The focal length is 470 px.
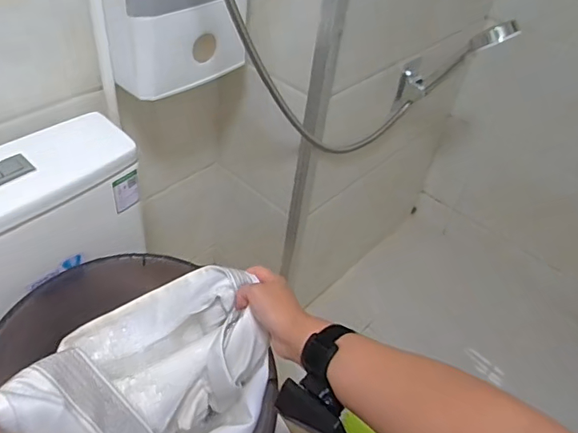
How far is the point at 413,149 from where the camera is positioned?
1577 mm

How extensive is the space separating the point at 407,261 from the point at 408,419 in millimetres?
1516

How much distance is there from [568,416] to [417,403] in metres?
1.259

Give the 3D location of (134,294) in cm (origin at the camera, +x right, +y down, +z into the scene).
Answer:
(-23.4, 11.5, 71.5)

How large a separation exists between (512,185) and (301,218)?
27.57 inches

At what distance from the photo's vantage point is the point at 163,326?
0.611 m

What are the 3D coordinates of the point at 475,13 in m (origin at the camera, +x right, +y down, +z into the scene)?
(0.510, -0.560, 1.286)

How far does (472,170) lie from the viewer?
145.8 centimetres

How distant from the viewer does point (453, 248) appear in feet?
5.554

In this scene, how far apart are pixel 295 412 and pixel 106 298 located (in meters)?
0.361

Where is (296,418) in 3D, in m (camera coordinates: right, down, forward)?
(0.006, 0.190, 0.474)

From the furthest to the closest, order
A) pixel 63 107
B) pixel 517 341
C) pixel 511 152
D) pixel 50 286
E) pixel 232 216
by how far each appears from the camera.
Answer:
pixel 517 341 > pixel 511 152 > pixel 232 216 > pixel 63 107 > pixel 50 286

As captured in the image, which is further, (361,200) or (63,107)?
(361,200)

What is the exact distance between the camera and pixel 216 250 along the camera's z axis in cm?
122.3

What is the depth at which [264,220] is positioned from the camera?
1159 millimetres

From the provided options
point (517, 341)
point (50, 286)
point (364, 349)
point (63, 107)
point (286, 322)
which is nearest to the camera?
point (364, 349)

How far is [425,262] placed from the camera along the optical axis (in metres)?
1.804

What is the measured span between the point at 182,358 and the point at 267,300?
15.0 centimetres

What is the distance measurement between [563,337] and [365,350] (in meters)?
1.386

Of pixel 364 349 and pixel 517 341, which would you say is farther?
pixel 517 341

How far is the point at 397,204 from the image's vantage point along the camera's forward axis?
68.32 inches

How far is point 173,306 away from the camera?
61.6 cm

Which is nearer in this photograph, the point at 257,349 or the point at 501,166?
the point at 257,349
